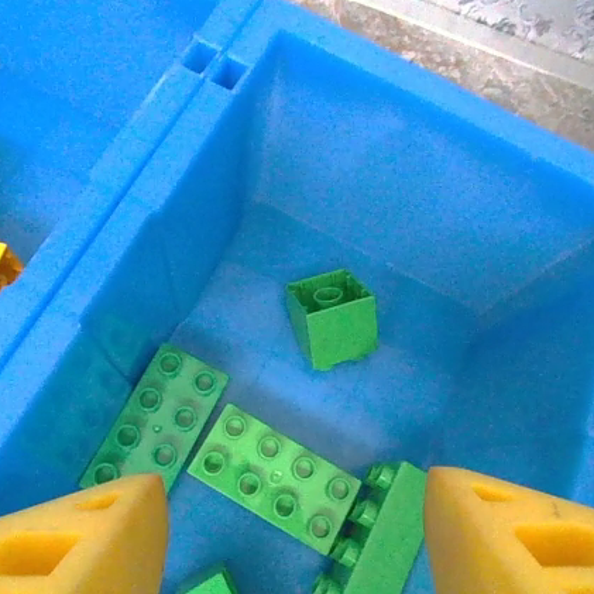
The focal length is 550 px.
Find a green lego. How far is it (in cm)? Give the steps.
Pixel: (376, 550)
Endpoints: (344, 533), (412, 561)
Apparent size = sqrt((412 - 344)^2 + (561 - 533)^2) = 74 px
Actual size: about 2.9 cm
Depth = focal length * actual size / apparent size = 550 * 2.9 / 74 = 21.6 cm
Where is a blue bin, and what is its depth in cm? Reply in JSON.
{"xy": [510, 250], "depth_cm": 21.9}
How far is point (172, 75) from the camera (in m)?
0.17
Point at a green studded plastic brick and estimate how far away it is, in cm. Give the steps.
Pixel: (253, 464)
Endpoints: (207, 437), (343, 518)
Apparent size = sqrt((343 - 207)^2 + (518 - 437)^2) = 158 px
Actual size: about 6.2 cm
Depth = focal length * actual size / apparent size = 550 * 6.2 / 158 = 21.6 cm
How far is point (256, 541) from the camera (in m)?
0.23
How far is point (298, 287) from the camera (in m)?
0.25
